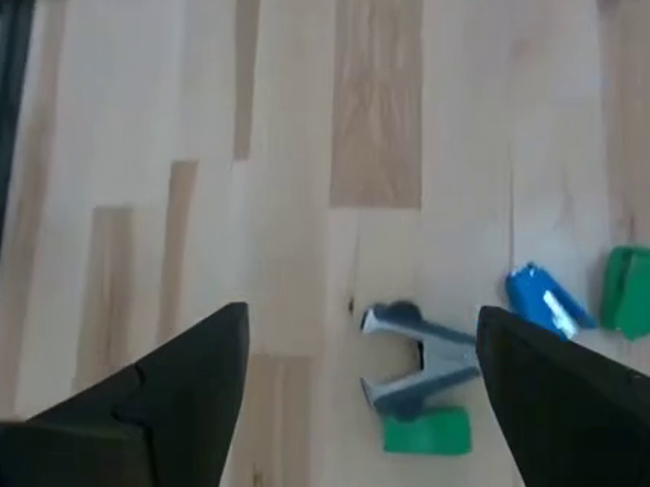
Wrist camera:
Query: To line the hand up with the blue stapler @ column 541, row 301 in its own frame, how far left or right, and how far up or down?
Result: You'd move 8.6cm to the right and 4.4cm down.
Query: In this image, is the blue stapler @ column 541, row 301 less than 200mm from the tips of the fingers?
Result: Yes.
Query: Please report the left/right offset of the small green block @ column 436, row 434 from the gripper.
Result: Maybe 3.9cm to the right.
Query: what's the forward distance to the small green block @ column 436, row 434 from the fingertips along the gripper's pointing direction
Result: That'd be 7.0cm.
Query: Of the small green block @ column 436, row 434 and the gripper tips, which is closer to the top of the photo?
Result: The gripper tips are closer to the top edge than the small green block @ column 436, row 434.
